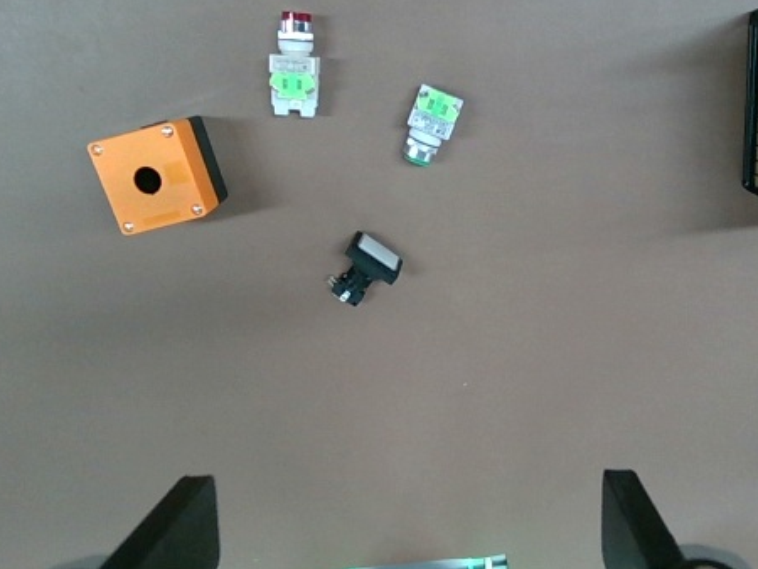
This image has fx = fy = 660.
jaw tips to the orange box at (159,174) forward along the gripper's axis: 14 in
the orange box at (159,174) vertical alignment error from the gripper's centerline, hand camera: Up: 3 in
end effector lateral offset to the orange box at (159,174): Left: 9 in
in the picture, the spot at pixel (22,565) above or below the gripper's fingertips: Below
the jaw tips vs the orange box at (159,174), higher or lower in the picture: Lower
